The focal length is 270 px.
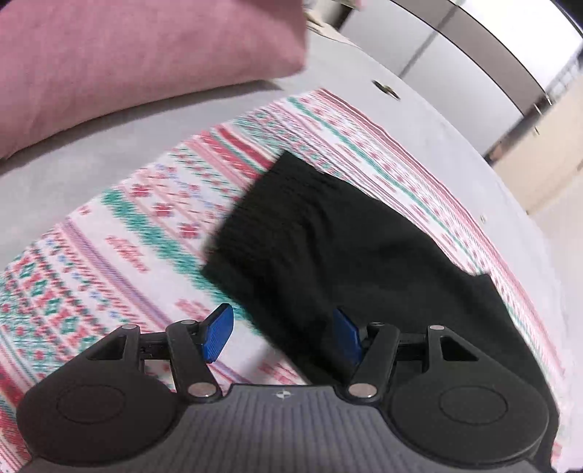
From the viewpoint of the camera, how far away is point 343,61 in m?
0.697

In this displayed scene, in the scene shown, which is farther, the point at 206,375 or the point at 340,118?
the point at 340,118

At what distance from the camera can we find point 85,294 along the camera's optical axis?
5.27 inches

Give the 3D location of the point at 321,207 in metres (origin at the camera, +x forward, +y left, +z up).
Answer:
(0.205, -0.026, 0.028)

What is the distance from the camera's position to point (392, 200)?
0.333 meters

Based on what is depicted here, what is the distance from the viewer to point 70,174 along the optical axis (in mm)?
161

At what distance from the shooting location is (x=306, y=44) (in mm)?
287

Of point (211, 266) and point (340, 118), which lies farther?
point (340, 118)

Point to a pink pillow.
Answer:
[128, 62]

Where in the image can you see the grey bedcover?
[419,120]

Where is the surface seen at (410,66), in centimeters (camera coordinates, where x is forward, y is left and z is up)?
(149.6, -88.6, 129.0)

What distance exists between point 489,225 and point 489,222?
0.073ft

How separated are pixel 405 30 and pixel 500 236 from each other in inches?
68.98

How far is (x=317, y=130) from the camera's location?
1.107ft

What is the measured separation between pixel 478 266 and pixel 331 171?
0.300 metres

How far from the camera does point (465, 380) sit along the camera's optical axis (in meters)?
0.054

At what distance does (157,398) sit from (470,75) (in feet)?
7.112

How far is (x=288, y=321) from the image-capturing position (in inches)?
6.77
